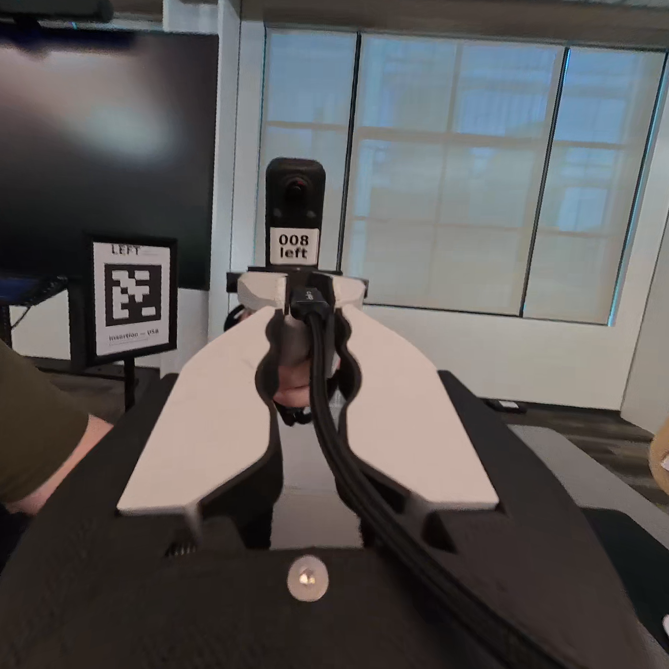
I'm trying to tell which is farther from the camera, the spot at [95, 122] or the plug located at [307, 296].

the spot at [95, 122]

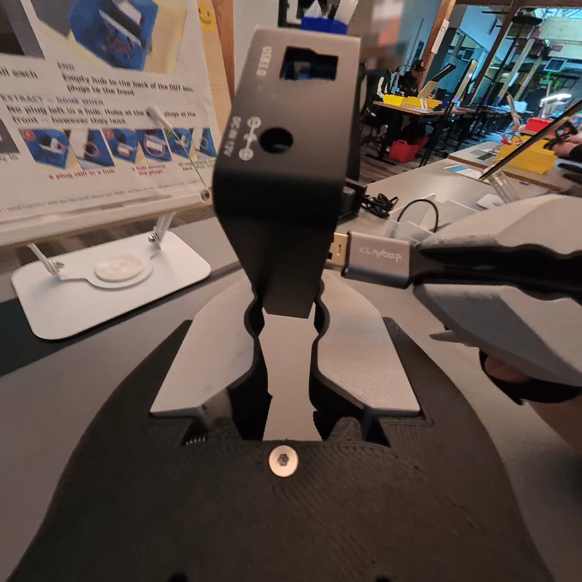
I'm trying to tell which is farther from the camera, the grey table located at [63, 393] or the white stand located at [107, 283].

the white stand

